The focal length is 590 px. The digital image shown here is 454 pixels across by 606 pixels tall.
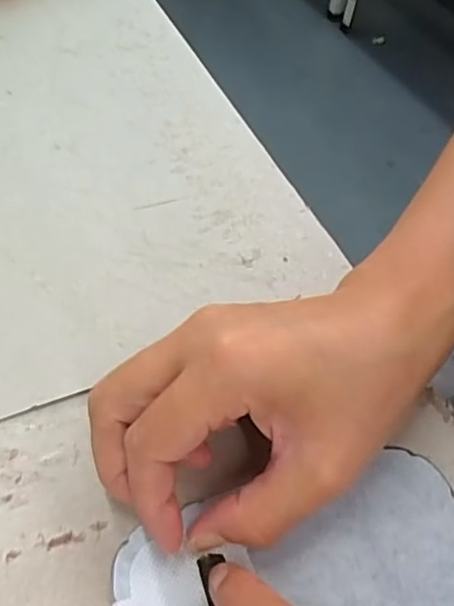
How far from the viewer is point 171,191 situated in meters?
0.326

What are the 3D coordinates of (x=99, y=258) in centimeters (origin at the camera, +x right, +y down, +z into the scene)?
(-6.5, -2.3, 29.2)

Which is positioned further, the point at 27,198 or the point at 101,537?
the point at 27,198

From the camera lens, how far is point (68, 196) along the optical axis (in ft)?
1.038

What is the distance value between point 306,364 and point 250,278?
0.332ft

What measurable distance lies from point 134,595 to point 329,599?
0.220ft

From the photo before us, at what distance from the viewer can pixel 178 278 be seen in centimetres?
28.9

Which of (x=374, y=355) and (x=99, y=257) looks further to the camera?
(x=99, y=257)

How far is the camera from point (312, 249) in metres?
0.306

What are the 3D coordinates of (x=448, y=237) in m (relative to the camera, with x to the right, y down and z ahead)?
(0.088, -0.026, 0.241)

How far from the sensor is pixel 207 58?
1.813 metres

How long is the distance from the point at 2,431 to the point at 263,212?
0.172 metres

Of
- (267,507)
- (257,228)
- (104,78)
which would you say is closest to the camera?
(267,507)

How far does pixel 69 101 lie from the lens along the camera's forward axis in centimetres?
36.8

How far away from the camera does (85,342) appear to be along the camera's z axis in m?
0.265

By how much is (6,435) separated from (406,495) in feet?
0.523

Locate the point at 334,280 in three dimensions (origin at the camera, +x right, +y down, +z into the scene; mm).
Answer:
(52, -12, 294)

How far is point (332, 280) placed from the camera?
294 millimetres

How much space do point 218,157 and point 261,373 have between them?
0.187 meters

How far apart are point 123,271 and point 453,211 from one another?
15.2cm

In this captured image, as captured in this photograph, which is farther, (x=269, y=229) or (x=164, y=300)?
(x=269, y=229)

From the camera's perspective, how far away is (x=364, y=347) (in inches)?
8.06

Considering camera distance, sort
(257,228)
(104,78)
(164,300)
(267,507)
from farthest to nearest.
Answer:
(104,78) > (257,228) > (164,300) > (267,507)
